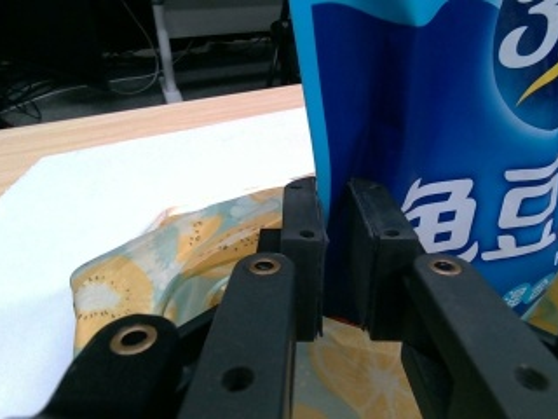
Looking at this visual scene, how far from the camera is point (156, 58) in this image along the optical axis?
1.902 metres

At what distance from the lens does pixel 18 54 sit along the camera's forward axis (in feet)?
5.318

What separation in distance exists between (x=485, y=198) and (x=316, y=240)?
0.240 feet

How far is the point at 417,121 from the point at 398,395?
0.332ft

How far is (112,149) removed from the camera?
0.384 m

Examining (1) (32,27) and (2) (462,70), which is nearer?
(2) (462,70)

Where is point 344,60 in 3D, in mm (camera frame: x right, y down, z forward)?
(15, -35, 87)

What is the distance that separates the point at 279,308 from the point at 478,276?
0.128 feet

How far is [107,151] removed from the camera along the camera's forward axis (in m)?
0.382

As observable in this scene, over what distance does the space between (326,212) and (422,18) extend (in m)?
0.058

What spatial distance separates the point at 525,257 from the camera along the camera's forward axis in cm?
13.7

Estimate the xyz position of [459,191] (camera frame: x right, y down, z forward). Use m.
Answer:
(0.056, -0.006, 0.114)

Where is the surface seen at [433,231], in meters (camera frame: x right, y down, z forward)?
(0.051, 0.007, 0.121)

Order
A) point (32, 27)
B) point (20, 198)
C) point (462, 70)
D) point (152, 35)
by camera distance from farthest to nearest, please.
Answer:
point (152, 35) > point (32, 27) > point (20, 198) > point (462, 70)

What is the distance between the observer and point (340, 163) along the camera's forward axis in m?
0.099

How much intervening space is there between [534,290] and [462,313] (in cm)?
12.4

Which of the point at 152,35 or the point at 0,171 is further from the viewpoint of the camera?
the point at 152,35

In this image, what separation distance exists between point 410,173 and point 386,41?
37 millimetres

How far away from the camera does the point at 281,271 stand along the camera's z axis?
7.2cm

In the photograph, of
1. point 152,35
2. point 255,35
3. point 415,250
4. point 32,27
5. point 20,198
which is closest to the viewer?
point 415,250

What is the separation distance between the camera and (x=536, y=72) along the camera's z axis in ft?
0.357

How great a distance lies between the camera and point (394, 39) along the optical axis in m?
0.094

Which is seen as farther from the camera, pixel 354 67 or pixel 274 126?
pixel 274 126
